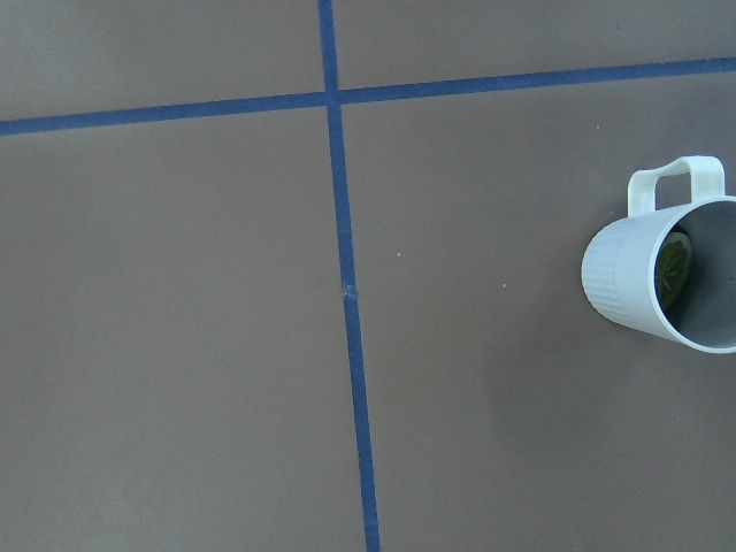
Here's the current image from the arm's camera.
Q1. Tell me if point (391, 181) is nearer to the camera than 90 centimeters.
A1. yes

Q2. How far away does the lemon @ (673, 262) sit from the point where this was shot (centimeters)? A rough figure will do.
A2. 36 centimeters

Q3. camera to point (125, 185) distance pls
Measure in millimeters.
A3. 374 millimeters

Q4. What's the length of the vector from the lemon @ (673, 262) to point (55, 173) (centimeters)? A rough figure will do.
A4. 43 centimeters

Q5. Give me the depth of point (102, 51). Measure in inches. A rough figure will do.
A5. 15 inches

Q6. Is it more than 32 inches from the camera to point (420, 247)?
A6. no

